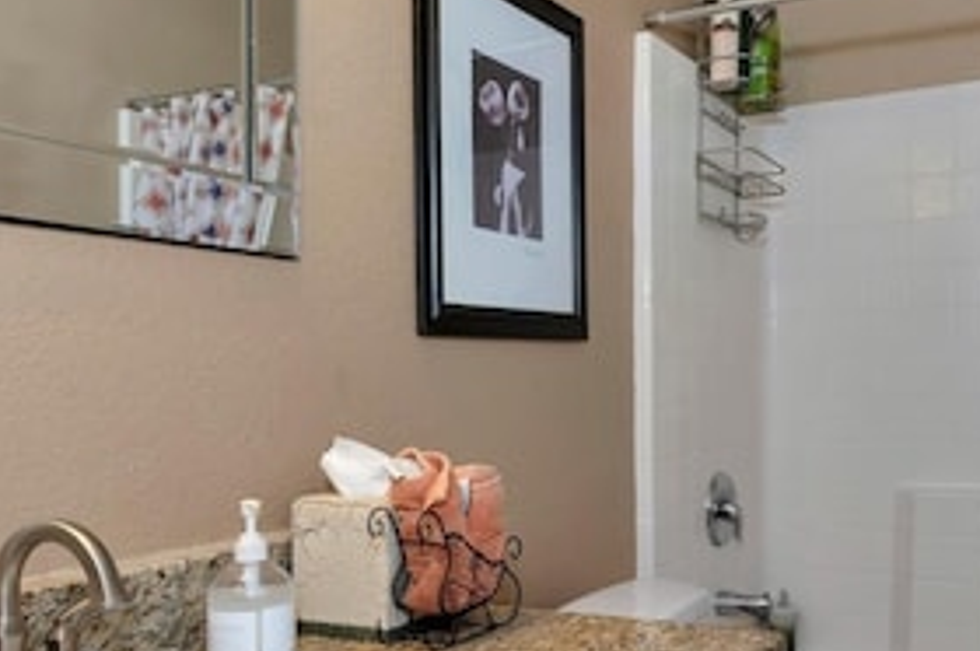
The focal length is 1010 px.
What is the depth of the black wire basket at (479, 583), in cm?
107.1
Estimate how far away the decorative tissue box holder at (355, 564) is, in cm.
106.0
